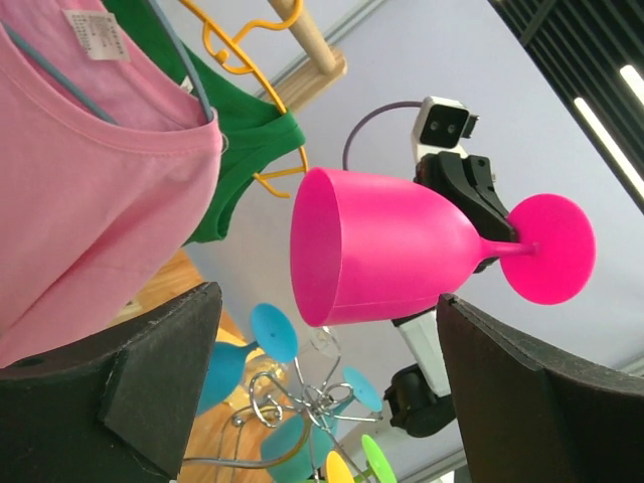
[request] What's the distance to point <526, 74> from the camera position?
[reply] 85.3 cm
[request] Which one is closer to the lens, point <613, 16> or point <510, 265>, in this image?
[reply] point <510, 265>
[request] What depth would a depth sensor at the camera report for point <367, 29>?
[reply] 91.4 cm
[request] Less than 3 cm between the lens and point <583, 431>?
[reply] nope
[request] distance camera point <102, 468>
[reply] 7.7 cm
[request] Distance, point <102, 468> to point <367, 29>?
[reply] 101.0 cm
